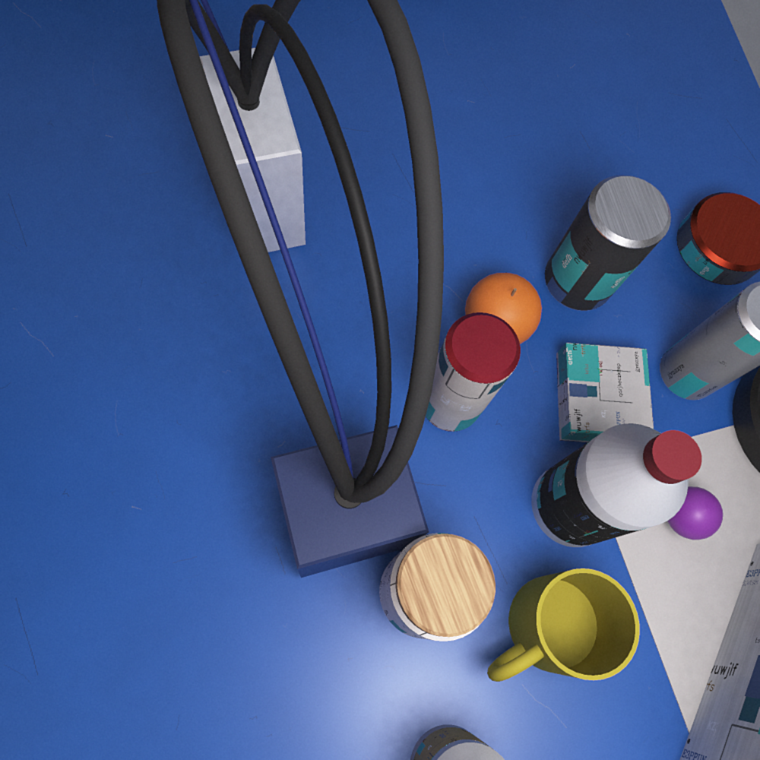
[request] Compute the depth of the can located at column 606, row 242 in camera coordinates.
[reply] 53.8 centimetres
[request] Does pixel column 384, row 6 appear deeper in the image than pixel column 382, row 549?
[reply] no
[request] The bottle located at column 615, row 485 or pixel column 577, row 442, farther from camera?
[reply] pixel column 577, row 442
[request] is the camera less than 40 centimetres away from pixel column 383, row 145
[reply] no
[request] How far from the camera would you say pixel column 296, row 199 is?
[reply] 57.2 centimetres
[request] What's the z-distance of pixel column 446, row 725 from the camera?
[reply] 51.7 centimetres
